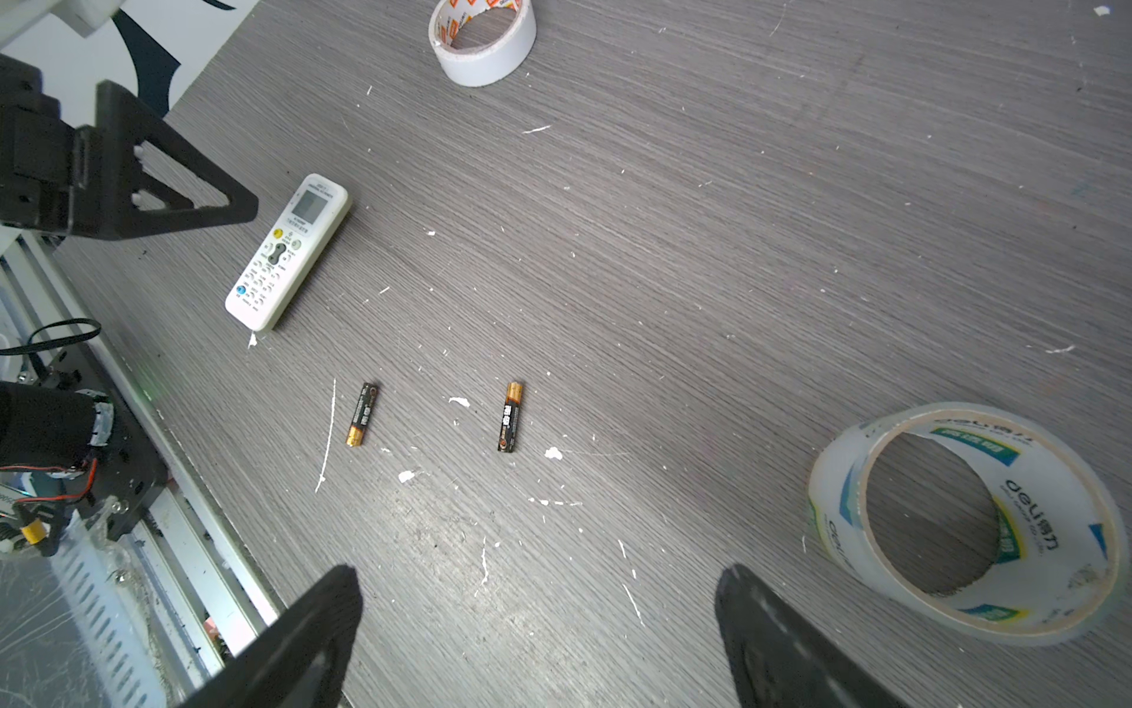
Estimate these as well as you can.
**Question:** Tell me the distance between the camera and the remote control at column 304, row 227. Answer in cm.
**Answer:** 33.1 centimeters

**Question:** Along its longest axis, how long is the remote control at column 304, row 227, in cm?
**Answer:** 13.1 centimeters

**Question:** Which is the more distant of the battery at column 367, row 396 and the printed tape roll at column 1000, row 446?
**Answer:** the battery

